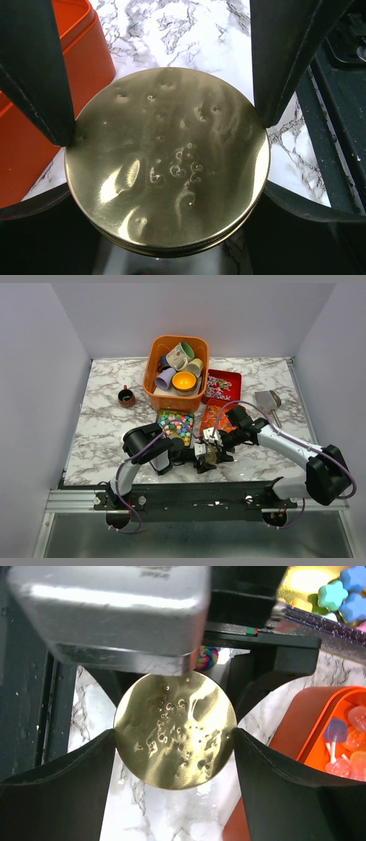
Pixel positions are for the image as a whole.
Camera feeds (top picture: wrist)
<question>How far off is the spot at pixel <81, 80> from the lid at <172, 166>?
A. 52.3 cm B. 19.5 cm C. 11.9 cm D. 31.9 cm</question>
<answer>C</answer>
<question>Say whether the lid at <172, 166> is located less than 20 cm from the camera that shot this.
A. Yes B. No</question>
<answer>A</answer>
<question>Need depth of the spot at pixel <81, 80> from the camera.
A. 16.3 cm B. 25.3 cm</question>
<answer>A</answer>
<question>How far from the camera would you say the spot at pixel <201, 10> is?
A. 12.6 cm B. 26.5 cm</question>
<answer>B</answer>
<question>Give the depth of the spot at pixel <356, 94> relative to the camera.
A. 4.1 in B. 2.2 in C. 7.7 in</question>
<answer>C</answer>
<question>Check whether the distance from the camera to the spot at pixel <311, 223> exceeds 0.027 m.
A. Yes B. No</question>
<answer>A</answer>
